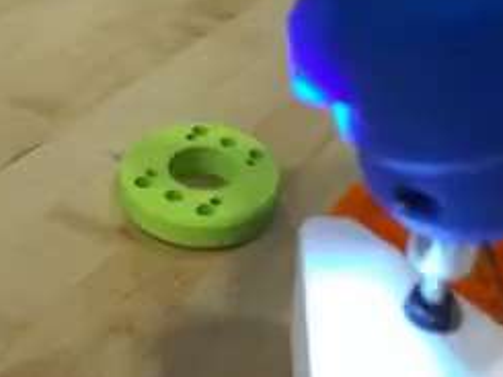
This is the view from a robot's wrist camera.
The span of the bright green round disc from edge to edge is 8 cm.
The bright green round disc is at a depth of 43 cm.
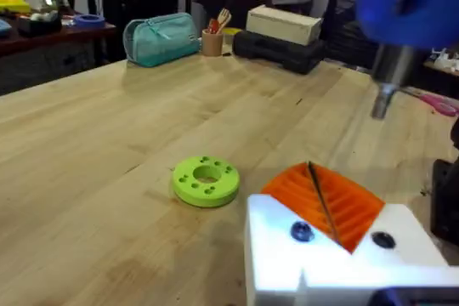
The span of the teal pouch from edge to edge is 11 cm.
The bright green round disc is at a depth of 43 cm.
